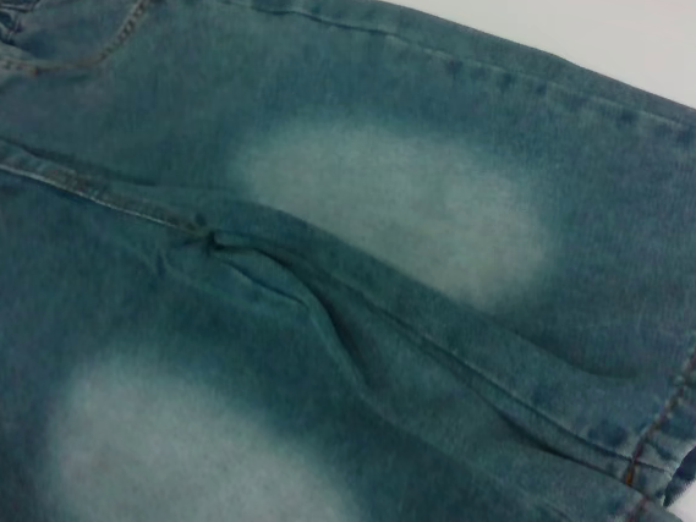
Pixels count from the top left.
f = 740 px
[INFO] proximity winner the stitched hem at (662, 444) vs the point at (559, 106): the stitched hem at (662, 444)
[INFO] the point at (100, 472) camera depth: 34 centimetres
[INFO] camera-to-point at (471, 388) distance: 31 centimetres
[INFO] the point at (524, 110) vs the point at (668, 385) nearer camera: the point at (668, 385)
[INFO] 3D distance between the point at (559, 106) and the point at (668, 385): 15 centimetres
